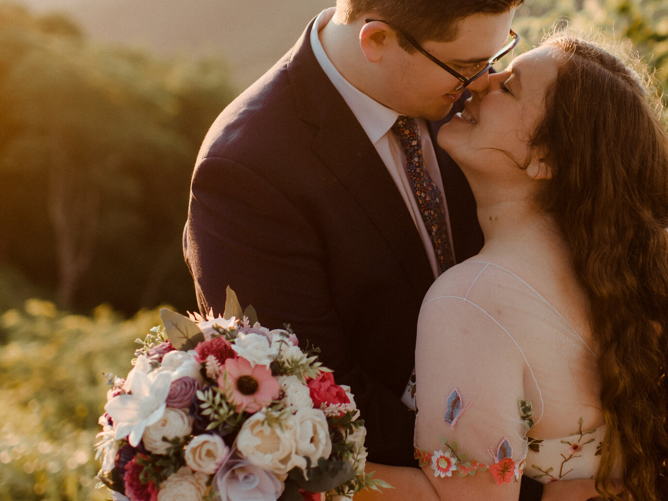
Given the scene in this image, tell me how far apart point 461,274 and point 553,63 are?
679 millimetres

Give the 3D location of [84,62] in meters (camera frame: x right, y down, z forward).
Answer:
(-8.14, -6.22, 25.77)

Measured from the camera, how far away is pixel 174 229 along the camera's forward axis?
27.9 meters

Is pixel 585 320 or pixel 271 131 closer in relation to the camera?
pixel 585 320

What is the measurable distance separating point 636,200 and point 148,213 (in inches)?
1075

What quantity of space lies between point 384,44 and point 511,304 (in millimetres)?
1030

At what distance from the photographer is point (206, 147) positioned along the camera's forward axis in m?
2.53

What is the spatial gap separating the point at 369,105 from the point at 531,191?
0.71 meters

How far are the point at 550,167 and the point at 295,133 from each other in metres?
0.85

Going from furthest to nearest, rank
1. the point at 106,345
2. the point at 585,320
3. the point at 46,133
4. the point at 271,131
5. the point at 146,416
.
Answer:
the point at 46,133 → the point at 106,345 → the point at 271,131 → the point at 585,320 → the point at 146,416

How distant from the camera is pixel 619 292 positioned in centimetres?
202

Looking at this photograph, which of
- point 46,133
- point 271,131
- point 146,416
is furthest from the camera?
point 46,133

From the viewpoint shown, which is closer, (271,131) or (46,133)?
(271,131)

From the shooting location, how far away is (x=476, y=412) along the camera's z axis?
6.32 ft

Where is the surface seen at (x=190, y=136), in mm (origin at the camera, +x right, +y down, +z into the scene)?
(-5338, -4311, 29178)

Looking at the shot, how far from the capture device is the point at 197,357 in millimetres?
1778

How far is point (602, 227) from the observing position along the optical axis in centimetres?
205

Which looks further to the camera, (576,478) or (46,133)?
(46,133)

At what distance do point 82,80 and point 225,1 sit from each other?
33.0 ft

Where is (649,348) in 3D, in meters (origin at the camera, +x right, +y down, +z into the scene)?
(0.87, 0.27, 2.05)

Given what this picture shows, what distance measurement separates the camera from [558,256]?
2114 millimetres

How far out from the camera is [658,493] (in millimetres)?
2257

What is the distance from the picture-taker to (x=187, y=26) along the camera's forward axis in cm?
3367
